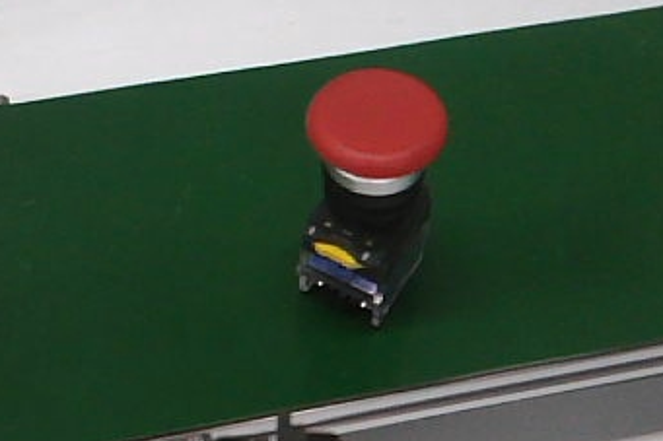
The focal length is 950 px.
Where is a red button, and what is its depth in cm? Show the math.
Pixel: (378, 123)
Endpoints: (306, 123), (446, 123)
Apparent size = 446 - 306 = 140 px
Physical size: about 3.7 cm
Distance from the camera = focal length * physical size / apparent size = 950 * 3.7 / 140 = 25.1 cm
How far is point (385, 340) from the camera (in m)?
0.303
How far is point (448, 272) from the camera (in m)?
0.318
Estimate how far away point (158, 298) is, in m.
0.313
